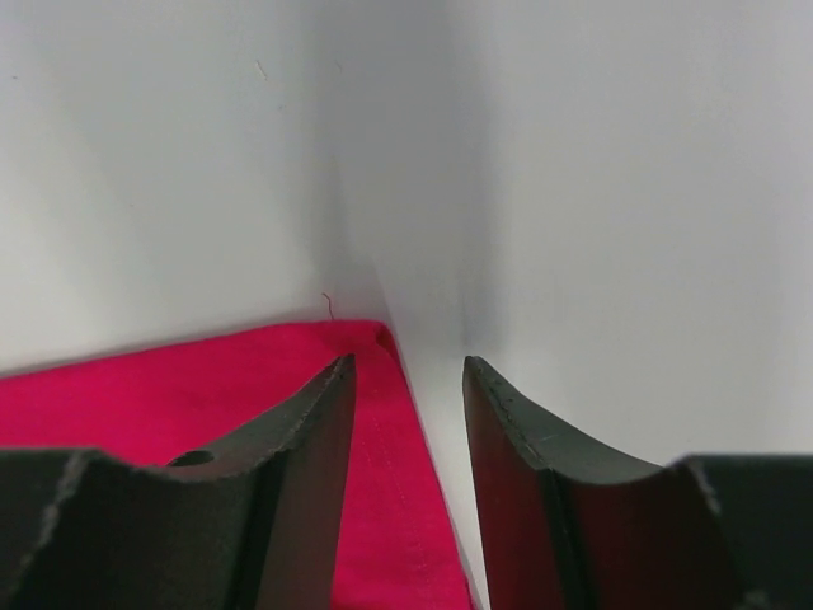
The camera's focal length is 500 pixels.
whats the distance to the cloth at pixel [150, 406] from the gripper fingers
About 3.9 in.

